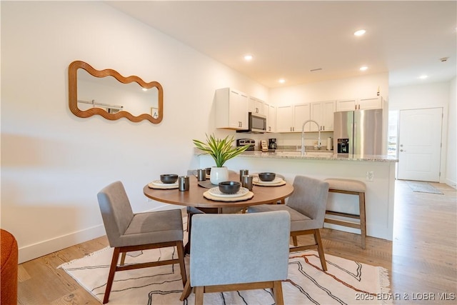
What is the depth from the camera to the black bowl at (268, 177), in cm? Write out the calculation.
Edge pixels: (258, 176), (275, 176)
Physical span across the view ~ 14.6 cm
Apparent span = 275 - 258 = 17 px
Focal length ~ 220 px
Distance from the camera = focal length * physical span / apparent span = 220 * 14.6 / 17 = 188.9 cm
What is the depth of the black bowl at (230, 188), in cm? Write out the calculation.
Edge pixels: (218, 186), (240, 186)
Physical span across the view ~ 13.9 cm
Apparent span = 240 - 218 = 22 px
Distance from the camera = focal length * physical span / apparent span = 220 * 13.9 / 22 = 139.0 cm
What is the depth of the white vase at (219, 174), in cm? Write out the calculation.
Edge pixels: (210, 176), (228, 176)
Physical span across the view ~ 14.6 cm
Apparent span = 228 - 210 = 18 px
Distance from the camera = focal length * physical span / apparent span = 220 * 14.6 / 18 = 178.4 cm
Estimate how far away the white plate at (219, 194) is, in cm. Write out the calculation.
Edge pixels: (207, 191), (249, 191)
Physical span across the view ~ 26.5 cm
Apparent span = 249 - 207 = 42 px
Distance from the camera = focal length * physical span / apparent span = 220 * 26.5 / 42 = 138.8 cm
